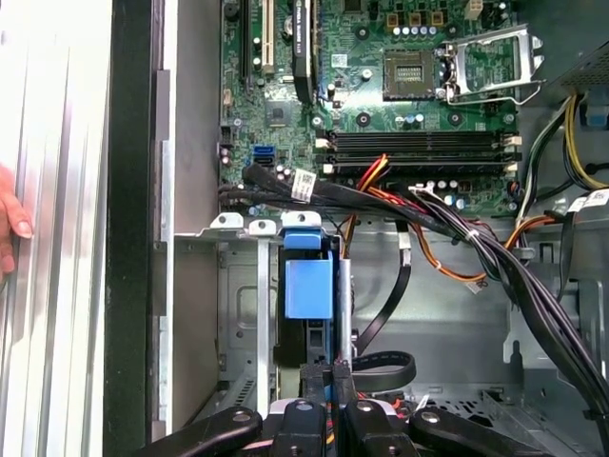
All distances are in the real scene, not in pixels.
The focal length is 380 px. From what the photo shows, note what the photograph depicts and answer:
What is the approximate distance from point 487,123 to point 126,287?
293 millimetres

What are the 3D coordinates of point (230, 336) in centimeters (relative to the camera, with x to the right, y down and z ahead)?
(-6.1, 8.9, 32.2)

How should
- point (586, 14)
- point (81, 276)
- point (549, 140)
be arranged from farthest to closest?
1. point (81, 276)
2. point (549, 140)
3. point (586, 14)

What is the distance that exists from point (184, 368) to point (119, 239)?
107 millimetres

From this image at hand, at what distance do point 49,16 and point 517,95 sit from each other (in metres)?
0.424

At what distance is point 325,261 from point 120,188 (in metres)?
0.094

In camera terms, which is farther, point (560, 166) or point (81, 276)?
point (81, 276)

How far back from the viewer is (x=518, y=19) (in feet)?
1.020

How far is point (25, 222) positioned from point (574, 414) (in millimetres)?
450

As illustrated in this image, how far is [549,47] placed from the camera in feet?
0.893

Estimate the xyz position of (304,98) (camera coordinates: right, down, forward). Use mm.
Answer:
(1, -101, 284)

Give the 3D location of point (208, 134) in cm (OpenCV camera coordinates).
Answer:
(-7.2, -7.5, 28.9)

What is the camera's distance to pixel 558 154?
30.5 centimetres

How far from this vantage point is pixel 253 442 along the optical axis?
9.9cm

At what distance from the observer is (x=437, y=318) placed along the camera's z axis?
1.048 feet

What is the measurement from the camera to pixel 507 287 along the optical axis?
22.9cm

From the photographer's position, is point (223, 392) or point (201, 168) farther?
point (223, 392)

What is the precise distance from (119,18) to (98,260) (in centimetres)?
23.5

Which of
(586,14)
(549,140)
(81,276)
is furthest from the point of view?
(81,276)

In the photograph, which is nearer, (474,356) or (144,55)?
(144,55)

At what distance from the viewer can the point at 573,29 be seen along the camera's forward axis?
0.811 ft

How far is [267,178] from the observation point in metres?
0.253

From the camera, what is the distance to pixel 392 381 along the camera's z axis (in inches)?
7.49
